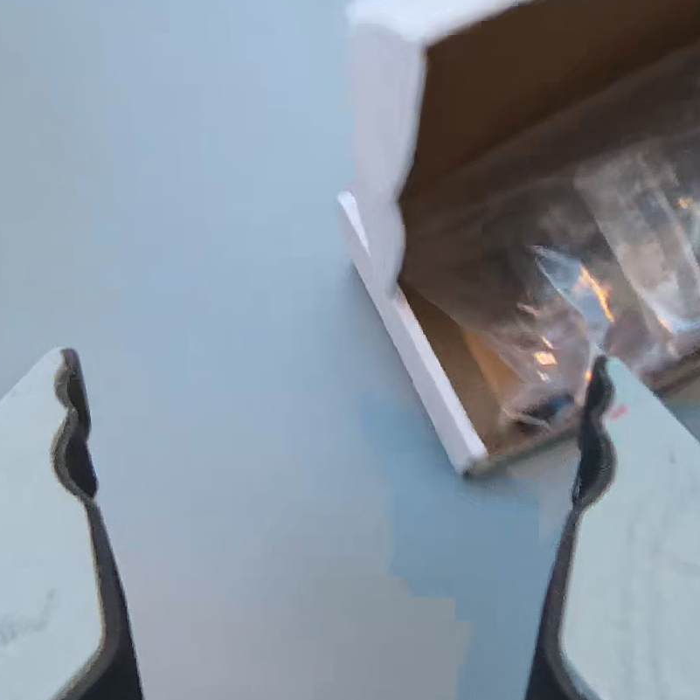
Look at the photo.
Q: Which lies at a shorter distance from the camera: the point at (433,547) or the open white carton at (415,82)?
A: open white carton at (415,82)
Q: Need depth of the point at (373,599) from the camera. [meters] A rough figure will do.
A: 0.26
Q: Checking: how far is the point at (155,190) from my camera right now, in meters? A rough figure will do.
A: 0.32
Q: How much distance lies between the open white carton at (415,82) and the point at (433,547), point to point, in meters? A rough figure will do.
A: 0.19
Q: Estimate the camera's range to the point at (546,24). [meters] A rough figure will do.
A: 0.19
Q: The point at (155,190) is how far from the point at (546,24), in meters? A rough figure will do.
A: 0.19
